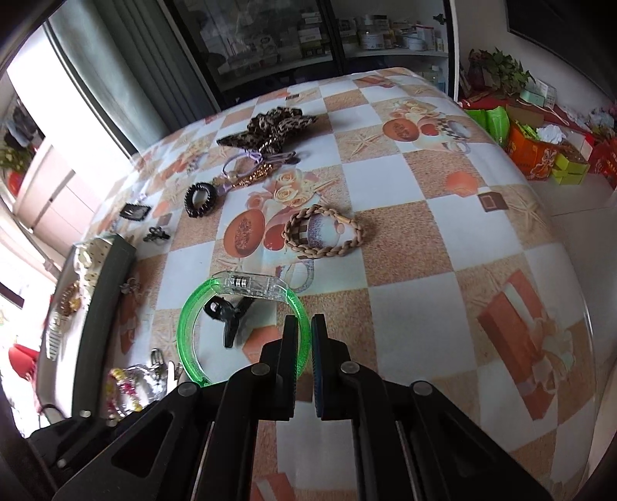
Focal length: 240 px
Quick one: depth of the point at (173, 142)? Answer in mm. Approx. 417 millimetres.
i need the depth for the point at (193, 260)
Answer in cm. Approx. 20.8 centimetres.
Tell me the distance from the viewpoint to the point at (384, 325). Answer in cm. Approx. 13.7 centimetres.
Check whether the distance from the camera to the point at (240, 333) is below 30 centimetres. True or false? True.
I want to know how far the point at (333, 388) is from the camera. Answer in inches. Approx. 2.8 inches.
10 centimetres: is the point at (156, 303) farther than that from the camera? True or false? True.
